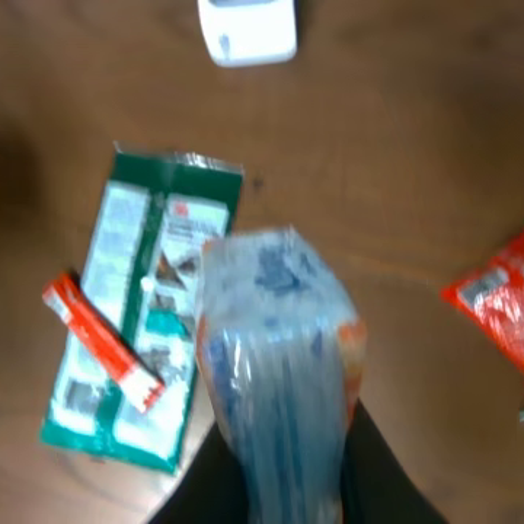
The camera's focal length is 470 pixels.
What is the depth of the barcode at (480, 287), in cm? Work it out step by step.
Physical size ≈ 4.4 cm
Edge pixels: (463, 302), (502, 269)
Size in pixels = sqrt((502 - 463)^2 + (302 - 269)^2) = 51 px
Depth = focal length * physical size / size in pixels = 470 * 4.4 / 51 = 40.5 cm
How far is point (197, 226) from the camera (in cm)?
46.6
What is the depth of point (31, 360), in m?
0.478
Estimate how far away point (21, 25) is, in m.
0.525
